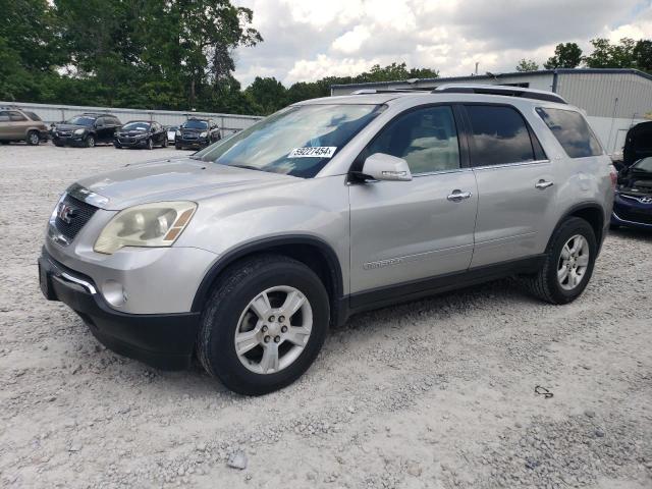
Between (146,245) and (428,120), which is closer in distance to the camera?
(146,245)

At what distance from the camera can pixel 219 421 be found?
275 centimetres

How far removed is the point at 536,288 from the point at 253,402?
9.75ft

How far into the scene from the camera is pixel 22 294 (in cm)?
438

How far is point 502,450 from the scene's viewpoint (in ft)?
8.46

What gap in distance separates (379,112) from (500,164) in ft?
3.89

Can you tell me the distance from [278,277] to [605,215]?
12.0 ft

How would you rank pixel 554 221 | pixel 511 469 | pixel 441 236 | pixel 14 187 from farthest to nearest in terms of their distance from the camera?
pixel 14 187
pixel 554 221
pixel 441 236
pixel 511 469

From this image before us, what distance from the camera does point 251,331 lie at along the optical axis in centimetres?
288

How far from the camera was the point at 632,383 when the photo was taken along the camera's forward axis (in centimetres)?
333

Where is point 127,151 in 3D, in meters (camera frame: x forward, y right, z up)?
(22.88, -8.92, 4.19)

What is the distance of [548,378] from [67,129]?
2392cm

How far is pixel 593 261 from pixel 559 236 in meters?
0.71

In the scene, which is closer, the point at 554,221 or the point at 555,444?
the point at 555,444

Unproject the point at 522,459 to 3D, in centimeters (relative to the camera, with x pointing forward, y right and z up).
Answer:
(252, 97, -107)

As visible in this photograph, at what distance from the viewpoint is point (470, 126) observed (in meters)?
3.92

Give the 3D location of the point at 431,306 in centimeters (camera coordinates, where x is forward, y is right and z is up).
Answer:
(458, 95, -56)

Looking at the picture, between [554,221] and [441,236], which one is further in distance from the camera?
[554,221]

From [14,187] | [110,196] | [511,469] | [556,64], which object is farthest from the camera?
[556,64]

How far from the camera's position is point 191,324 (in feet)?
8.73

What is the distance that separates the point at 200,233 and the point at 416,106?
6.14 ft

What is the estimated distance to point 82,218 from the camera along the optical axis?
2.93m

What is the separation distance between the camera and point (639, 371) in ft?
11.5
